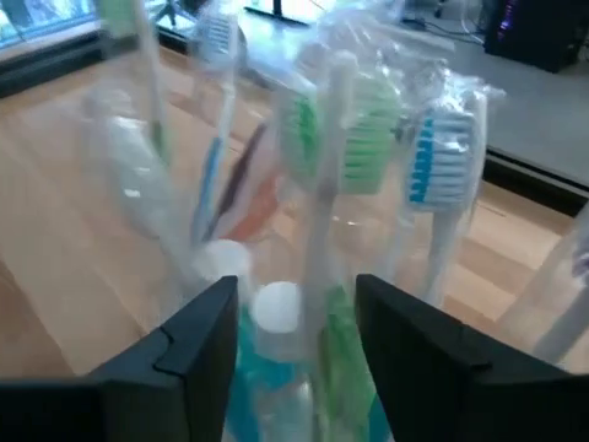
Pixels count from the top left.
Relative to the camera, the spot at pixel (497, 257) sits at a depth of 284 millimeters.
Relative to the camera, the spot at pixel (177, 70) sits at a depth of 510 millimeters.
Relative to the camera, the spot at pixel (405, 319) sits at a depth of 78 millimeters.
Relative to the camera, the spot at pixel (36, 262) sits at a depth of 281 millimeters.
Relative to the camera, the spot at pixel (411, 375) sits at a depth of 76 millimeters.
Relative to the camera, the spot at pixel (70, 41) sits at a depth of 550 millimeters.
